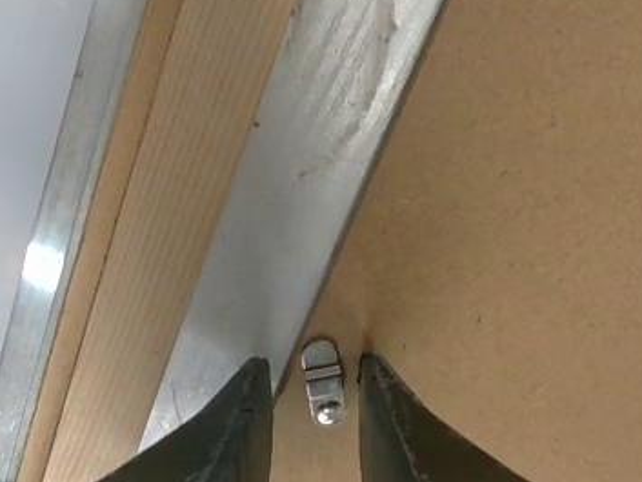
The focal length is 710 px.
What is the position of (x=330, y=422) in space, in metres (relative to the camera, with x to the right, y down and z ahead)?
(0.002, 0.040, 0.154)

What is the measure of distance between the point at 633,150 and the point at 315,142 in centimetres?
6.3

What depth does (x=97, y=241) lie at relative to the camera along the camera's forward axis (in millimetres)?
125

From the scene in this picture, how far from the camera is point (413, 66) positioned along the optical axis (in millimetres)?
128

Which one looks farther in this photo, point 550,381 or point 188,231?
point 550,381

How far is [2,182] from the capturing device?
0.400 ft

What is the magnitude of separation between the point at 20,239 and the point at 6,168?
13 millimetres

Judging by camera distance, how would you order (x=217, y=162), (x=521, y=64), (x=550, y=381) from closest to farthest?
1. (x=217, y=162)
2. (x=521, y=64)
3. (x=550, y=381)

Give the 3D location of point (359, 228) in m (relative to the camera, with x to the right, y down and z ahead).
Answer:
(0.007, -0.002, 0.138)

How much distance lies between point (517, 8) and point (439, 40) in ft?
0.05

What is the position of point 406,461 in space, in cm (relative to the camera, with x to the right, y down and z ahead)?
(1.1, 2.8, 8.7)

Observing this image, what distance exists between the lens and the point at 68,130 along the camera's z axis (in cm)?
12.1

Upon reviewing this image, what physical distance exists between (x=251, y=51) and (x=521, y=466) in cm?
12.1

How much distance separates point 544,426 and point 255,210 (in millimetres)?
88

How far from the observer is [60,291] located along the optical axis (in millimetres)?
132

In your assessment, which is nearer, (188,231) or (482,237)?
(188,231)

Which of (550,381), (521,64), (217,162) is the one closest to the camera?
(217,162)

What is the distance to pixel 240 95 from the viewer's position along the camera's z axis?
0.11 metres

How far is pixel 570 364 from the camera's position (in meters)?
0.16

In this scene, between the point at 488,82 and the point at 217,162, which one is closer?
the point at 217,162

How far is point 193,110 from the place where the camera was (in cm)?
10.6

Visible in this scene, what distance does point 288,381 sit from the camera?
0.490 ft

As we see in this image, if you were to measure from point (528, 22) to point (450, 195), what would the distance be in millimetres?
34
